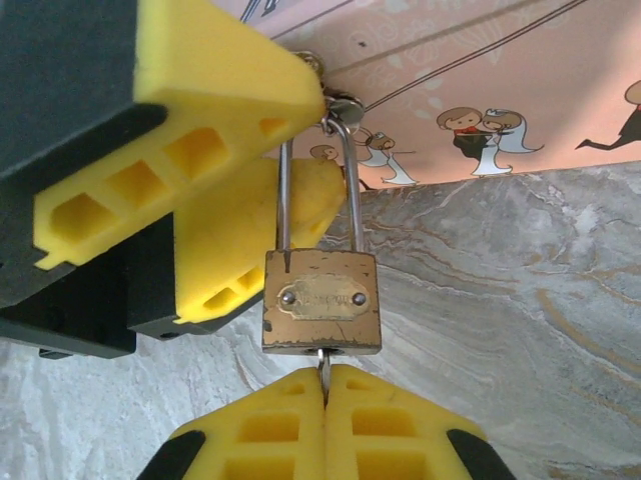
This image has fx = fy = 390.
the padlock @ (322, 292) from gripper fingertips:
2.4 centimeters
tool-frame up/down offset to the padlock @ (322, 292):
up 2.3 centimeters
